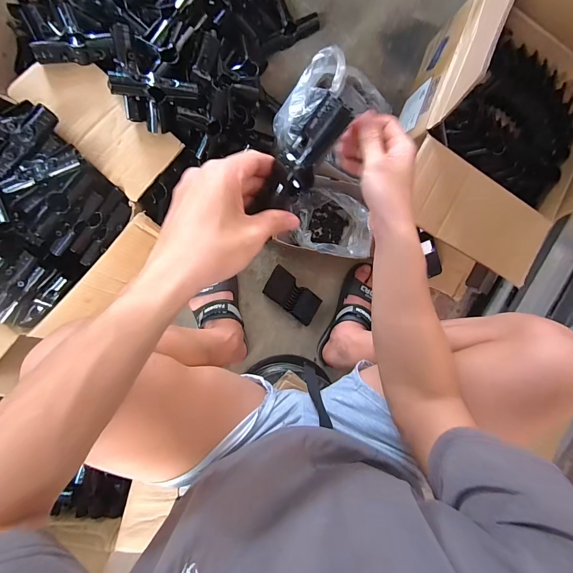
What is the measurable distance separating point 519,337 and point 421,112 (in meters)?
0.413

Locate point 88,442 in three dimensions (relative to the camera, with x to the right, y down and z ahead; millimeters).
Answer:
(-161, 127, 259)

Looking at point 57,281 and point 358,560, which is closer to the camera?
point 358,560

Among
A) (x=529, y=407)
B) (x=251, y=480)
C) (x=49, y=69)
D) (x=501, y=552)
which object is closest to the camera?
(x=501, y=552)

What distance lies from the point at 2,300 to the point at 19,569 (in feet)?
1.568

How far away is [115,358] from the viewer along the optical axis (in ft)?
0.745

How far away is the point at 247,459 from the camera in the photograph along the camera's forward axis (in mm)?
342

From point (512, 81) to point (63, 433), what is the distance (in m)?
0.833

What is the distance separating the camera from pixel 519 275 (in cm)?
58.7

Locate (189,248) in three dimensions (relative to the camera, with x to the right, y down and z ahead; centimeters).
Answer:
(-6.9, -2.7, 22.7)

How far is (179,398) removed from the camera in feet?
1.205

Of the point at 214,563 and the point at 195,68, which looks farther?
the point at 195,68

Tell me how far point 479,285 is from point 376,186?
1.843ft

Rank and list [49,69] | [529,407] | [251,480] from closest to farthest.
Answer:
[251,480] < [529,407] < [49,69]

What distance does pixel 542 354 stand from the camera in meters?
0.353

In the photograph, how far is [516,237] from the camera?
1.845ft

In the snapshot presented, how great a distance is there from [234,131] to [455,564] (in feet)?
2.210

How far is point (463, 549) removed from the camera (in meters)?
0.219

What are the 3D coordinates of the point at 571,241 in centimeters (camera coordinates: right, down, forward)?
(65.4, -10.2, 73.1)

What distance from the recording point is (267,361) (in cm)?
76.3

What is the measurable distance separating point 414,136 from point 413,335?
1.228ft

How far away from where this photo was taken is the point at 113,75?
487 millimetres

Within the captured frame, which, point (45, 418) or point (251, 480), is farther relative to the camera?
point (251, 480)
